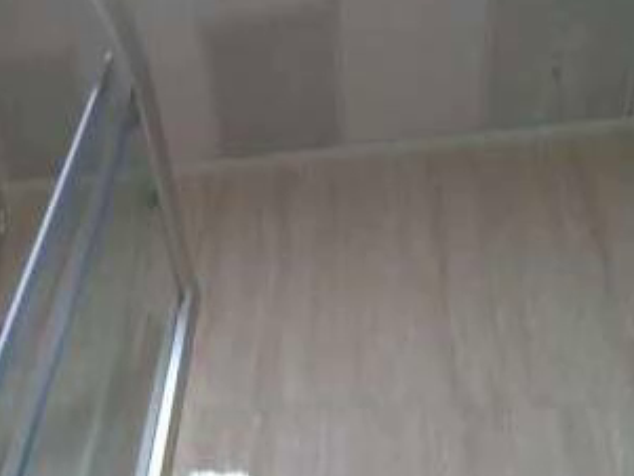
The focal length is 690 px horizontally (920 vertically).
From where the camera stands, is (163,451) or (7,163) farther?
(7,163)

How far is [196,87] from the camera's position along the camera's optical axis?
1.59 metres

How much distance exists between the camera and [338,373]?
128.8cm

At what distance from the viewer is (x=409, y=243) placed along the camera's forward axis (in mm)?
1481

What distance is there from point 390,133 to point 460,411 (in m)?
0.59

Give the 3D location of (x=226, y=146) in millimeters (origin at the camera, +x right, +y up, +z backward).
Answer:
(-221, 165, -1661)

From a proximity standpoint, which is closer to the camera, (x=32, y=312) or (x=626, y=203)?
(x=32, y=312)

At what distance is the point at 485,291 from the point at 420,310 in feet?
0.41

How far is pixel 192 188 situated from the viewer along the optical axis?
5.391 feet

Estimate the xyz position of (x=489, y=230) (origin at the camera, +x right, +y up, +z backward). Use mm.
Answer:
(341, 7, -1487)

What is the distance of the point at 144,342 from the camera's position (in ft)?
3.89

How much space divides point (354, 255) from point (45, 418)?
0.80 metres

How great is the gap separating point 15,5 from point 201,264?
0.60 meters

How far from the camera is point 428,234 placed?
149.4 centimetres

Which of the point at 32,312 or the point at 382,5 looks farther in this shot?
the point at 382,5

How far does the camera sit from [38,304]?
81.4 centimetres

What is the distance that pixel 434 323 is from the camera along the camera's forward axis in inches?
53.14

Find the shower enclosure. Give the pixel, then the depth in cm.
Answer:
[62, 55], 152.3 cm
